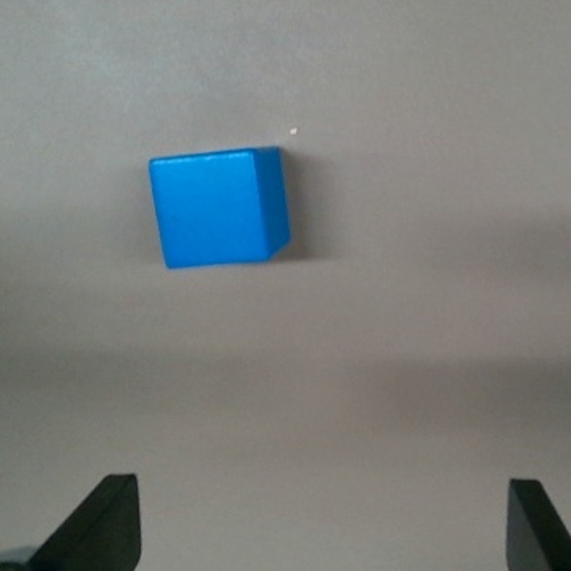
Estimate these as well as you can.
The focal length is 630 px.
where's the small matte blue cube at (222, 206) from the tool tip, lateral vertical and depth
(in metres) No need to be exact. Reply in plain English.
0.05 m left, 0.07 m up and 0.12 m forward in the gripper frame.
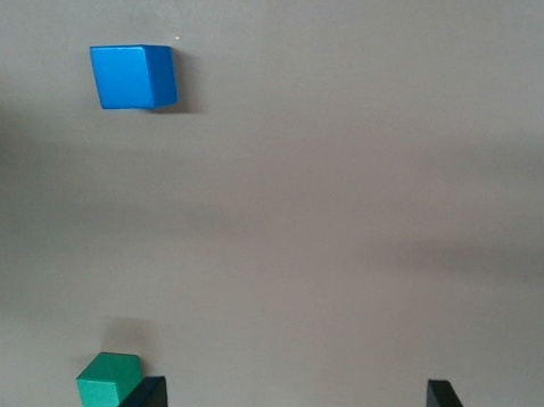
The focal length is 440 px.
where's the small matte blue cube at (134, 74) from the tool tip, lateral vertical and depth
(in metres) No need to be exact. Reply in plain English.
0.15 m left, 0.16 m up and 0.22 m forward in the gripper frame.
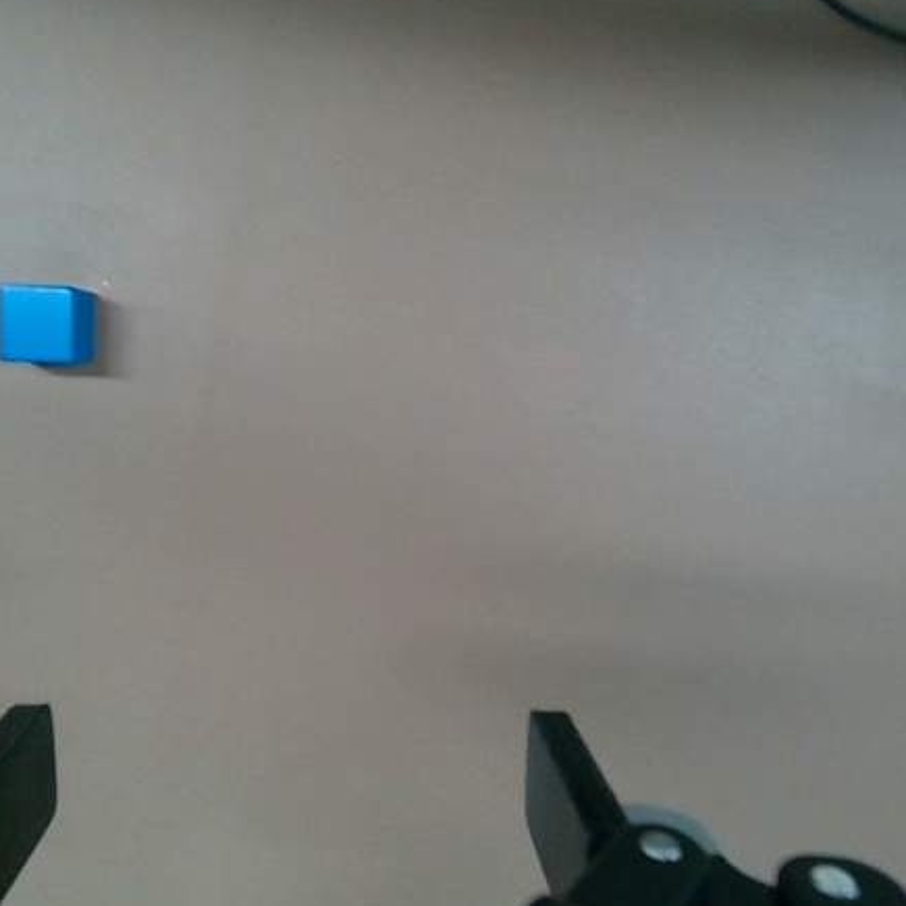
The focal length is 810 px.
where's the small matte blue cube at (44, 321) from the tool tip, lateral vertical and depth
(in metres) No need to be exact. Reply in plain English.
0.18 m left, 0.09 m up and 0.37 m forward in the gripper frame.
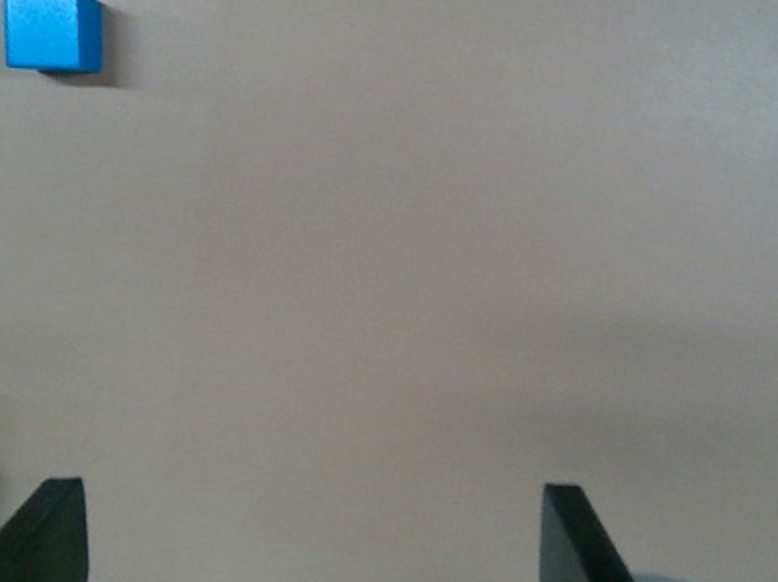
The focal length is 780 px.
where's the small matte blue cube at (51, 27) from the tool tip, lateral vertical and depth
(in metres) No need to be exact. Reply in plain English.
0.19 m left, 0.15 m up and 0.36 m forward in the gripper frame.
